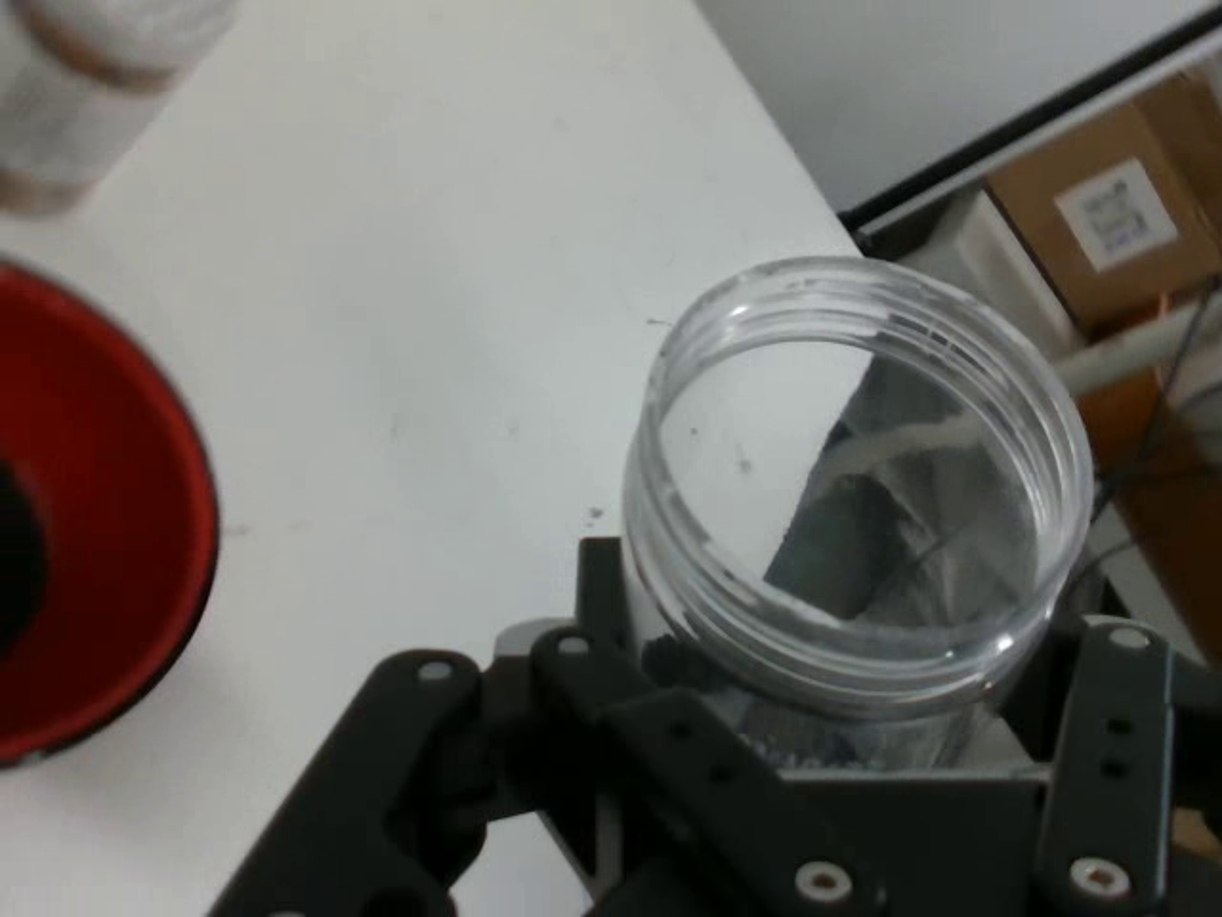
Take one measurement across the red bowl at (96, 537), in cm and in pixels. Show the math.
Actual size ≈ 12.5 cm
Edges: (109, 321), (109, 723)
Apparent size = 723 - 321 = 402 px
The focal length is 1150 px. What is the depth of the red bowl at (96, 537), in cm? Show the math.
Depth = focal length · actual size / apparent size = 1150 · 12.5 / 402 = 35.8 cm
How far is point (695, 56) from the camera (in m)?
0.794
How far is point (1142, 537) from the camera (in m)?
1.308
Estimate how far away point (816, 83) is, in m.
1.204
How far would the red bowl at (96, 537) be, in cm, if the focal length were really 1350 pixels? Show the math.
Depth = focal length · actual size / apparent size = 1350 · 12.5 / 402 = 42.0 cm
